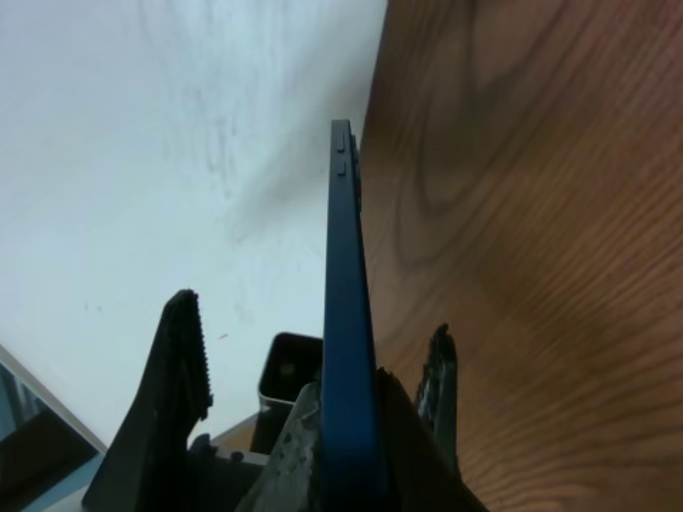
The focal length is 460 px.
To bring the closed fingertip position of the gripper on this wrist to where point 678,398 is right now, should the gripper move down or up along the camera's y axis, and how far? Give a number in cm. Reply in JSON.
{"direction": "down", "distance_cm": 5.1}

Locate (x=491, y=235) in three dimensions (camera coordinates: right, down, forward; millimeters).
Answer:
(114, -16, 351)

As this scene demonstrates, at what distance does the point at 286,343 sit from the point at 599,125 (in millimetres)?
208

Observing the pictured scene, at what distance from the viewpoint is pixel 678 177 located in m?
0.228

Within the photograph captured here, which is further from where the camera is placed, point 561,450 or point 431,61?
point 561,450

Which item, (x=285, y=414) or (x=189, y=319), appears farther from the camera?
(x=285, y=414)

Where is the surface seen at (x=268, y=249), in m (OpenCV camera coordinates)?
(-0.076, -0.007, 0.482)

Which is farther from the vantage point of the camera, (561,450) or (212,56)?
(561,450)

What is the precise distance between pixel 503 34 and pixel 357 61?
12.6cm

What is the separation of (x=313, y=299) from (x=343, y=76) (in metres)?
0.332

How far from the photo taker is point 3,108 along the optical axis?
0.246m

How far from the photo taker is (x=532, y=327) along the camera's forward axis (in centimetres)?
35.3

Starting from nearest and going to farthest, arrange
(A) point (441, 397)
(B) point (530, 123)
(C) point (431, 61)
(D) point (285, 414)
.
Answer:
(A) point (441, 397)
(D) point (285, 414)
(B) point (530, 123)
(C) point (431, 61)

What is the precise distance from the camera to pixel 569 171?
0.276 meters

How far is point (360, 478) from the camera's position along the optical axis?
0.223ft

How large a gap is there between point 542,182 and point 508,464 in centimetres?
29.9

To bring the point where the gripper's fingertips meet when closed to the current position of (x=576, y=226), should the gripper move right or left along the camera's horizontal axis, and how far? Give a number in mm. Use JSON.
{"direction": "right", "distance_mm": 147}

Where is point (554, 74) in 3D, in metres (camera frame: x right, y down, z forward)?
(0.120, -0.103, 0.260)

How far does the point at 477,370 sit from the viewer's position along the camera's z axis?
1.423 feet

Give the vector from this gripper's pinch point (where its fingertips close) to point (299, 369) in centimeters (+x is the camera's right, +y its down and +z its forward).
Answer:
(-2.1, 2.5, 14.9)

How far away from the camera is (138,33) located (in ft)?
0.843

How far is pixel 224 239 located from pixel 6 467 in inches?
19.85

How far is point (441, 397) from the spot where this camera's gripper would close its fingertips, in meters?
0.059

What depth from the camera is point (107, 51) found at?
25.4 centimetres

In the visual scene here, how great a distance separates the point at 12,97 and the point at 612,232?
0.344 metres

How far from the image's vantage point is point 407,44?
0.345m

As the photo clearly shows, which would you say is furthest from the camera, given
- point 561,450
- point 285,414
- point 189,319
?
point 561,450
